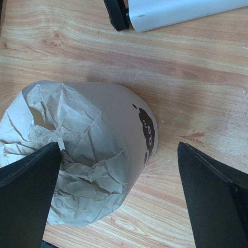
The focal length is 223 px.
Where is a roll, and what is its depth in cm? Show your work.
Location: (82, 134)
Endpoints: (32, 84), (125, 197)
Apparent size = sqrt((125 - 32)^2 + (197 - 84)^2) = 146 px
True size: about 9.8 cm
Distance from the camera = focal length * true size / apparent size = 223 * 9.8 / 146 = 15.0 cm
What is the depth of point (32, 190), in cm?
10.4
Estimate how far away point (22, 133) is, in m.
0.148
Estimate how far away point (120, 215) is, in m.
0.271
